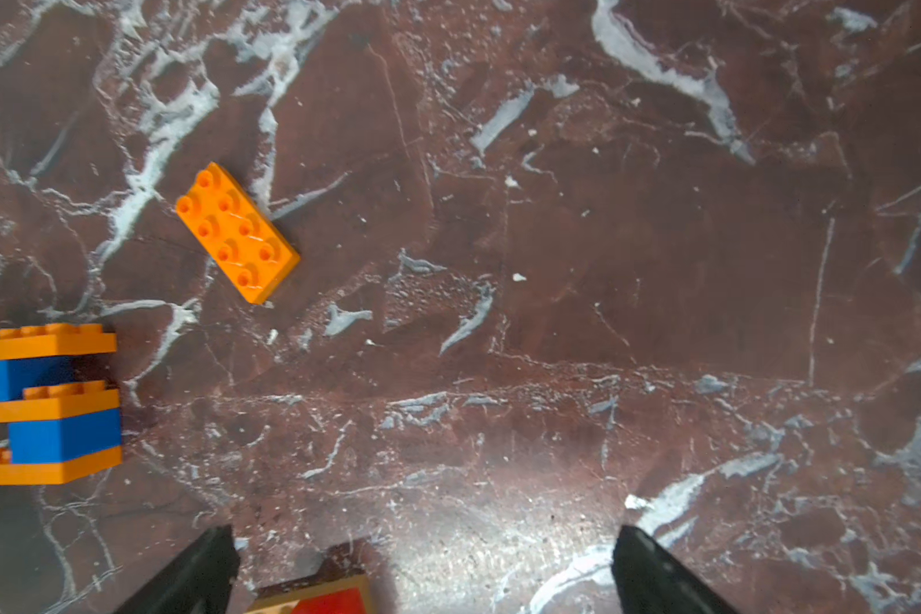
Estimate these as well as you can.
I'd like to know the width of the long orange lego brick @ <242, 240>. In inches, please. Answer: 1.2 inches
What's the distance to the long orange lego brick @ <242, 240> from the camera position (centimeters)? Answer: 19.3 centimeters
